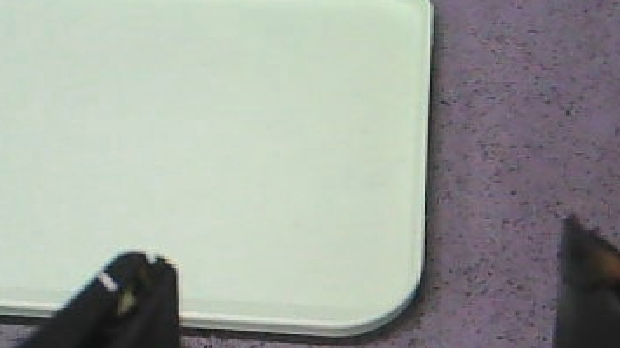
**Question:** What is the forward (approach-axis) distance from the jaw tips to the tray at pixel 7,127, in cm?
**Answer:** 30.5 centimetres

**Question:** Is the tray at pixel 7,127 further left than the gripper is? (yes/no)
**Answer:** yes

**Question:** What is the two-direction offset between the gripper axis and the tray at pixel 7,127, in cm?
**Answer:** 17.8 centimetres to the left and 11.1 centimetres down

